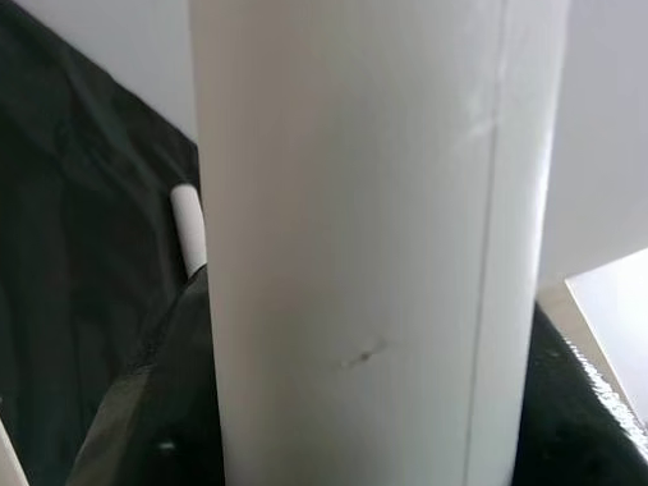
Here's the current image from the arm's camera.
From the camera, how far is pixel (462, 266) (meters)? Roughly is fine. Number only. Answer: 0.06
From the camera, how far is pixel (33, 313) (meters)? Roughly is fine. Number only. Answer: 0.35
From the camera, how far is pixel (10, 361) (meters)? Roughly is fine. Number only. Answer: 0.31
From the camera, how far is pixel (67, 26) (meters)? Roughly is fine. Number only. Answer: 0.46
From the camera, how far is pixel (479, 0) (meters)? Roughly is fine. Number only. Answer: 0.06
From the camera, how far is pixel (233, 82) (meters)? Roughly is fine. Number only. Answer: 0.06
